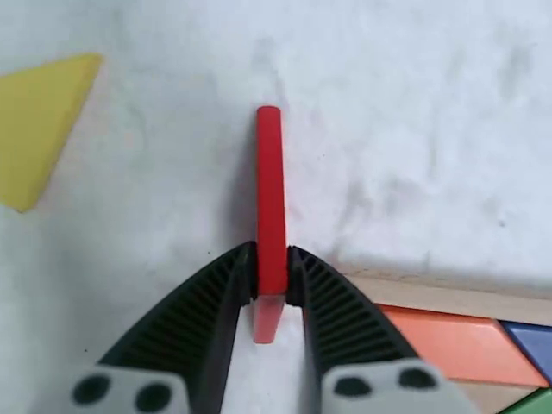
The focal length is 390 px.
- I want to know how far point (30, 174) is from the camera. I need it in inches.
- Somewhere near 6.6 inches.
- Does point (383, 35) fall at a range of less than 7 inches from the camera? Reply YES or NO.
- YES
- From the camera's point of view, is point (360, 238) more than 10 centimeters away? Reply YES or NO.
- YES
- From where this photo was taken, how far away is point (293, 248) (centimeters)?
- 12.8 centimeters from the camera.
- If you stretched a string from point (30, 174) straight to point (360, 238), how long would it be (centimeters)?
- Close to 14.1 centimeters.
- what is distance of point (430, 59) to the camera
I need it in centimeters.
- I'd say 14.0 centimeters.
